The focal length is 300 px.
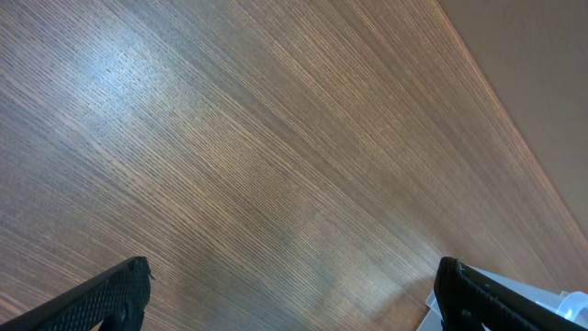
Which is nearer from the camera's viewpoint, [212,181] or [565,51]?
[212,181]

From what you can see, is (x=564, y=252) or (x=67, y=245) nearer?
(x=67, y=245)

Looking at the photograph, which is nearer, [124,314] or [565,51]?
[124,314]

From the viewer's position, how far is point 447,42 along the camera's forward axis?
1.180 ft

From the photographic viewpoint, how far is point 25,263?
9.18 inches

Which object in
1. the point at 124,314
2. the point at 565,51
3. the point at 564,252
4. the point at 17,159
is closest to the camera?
the point at 124,314

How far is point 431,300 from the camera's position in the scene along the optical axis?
0.38 meters

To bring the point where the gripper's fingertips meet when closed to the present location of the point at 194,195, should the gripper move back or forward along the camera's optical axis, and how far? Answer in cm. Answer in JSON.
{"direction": "forward", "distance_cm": 17.8}

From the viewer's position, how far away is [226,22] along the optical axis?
273 millimetres

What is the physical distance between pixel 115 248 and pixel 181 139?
109mm

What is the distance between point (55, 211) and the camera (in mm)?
238

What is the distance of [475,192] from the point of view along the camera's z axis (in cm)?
39.1

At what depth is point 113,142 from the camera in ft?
0.81

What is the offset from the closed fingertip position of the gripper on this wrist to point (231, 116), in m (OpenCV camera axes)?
(-0.059, -0.081, 0.185)

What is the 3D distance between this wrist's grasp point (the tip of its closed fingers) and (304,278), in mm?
236

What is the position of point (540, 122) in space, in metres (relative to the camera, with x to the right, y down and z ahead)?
(0.320, -0.057, 0.385)

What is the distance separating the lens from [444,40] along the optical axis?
0.36m

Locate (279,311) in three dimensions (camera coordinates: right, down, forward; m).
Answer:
(-0.016, 0.150, 0.308)

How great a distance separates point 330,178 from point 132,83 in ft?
0.67

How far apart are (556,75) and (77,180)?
0.49 metres

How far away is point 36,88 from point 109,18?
79mm

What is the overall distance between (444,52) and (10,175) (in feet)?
1.46

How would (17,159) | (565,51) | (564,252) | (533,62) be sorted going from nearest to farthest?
(17,159), (565,51), (533,62), (564,252)

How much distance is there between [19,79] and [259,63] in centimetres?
18.9

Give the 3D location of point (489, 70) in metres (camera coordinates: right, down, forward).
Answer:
(0.247, -0.122, 0.377)

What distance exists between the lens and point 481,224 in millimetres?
398

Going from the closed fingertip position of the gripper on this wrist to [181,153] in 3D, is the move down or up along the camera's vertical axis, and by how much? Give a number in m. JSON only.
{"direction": "up", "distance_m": 0.046}
